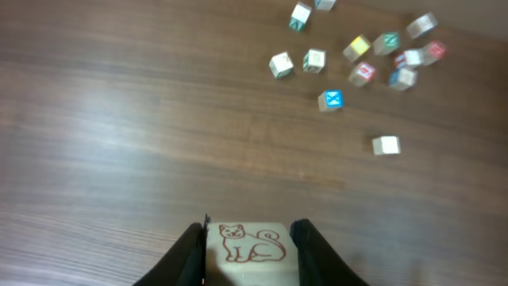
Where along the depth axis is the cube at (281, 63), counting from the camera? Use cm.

roughly 45.6cm

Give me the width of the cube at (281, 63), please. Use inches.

roughly 1.5in

